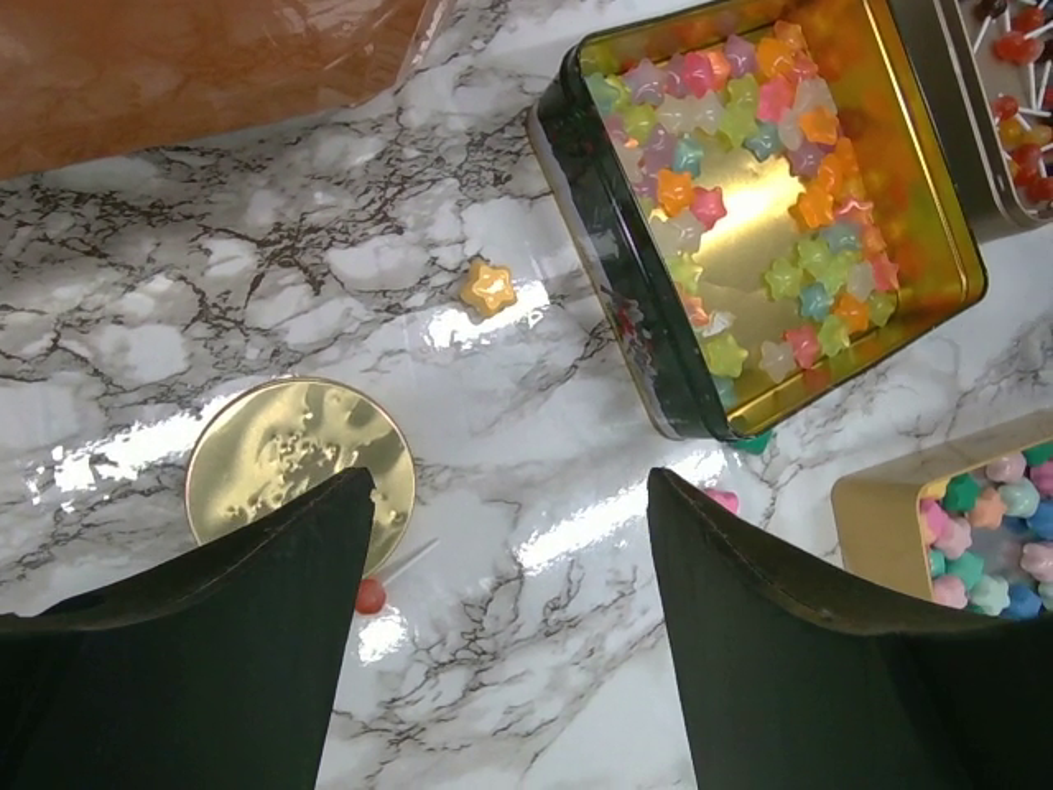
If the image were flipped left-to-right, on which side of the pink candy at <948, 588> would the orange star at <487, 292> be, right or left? Right
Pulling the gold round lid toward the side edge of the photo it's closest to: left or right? Left
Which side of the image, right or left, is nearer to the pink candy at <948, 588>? Right
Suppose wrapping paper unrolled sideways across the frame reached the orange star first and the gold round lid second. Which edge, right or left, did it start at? Right
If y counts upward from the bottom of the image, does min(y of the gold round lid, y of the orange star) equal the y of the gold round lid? Yes
